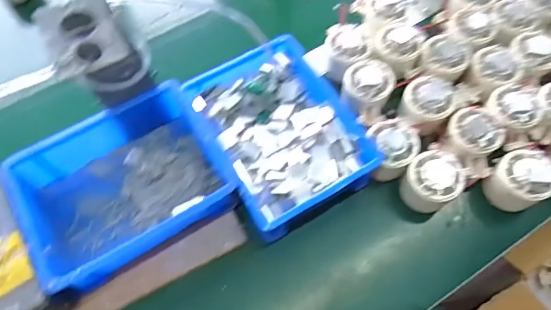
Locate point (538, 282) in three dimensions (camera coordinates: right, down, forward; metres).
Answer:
(0.458, 0.223, 0.704)

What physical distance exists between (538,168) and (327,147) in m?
0.22

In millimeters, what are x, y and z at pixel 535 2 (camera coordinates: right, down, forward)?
(331, -194, 516)

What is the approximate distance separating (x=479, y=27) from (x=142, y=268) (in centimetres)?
49.4

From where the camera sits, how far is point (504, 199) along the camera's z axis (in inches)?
17.21

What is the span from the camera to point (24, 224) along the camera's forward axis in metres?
0.38

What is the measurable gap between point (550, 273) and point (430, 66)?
46.5 centimetres

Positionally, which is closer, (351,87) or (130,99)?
(130,99)

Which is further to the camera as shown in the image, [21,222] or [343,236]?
[343,236]

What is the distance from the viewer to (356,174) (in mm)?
419

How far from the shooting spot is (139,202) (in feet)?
1.46

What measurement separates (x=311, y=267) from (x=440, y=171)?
0.654ft

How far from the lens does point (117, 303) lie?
42.0 centimetres

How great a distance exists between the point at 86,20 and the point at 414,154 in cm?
33.9

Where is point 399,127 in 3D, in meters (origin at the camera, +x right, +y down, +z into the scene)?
(0.138, -0.031, 0.452)

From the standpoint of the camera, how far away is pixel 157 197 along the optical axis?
44.5 centimetres

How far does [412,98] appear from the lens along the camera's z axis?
0.47 m

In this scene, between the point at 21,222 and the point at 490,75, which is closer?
the point at 21,222

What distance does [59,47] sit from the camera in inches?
11.31

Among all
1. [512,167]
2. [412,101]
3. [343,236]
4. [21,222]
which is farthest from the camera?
[343,236]

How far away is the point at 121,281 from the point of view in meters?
0.42

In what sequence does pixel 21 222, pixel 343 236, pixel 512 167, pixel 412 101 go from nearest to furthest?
pixel 21 222 < pixel 512 167 < pixel 412 101 < pixel 343 236

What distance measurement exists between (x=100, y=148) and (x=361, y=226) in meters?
0.33
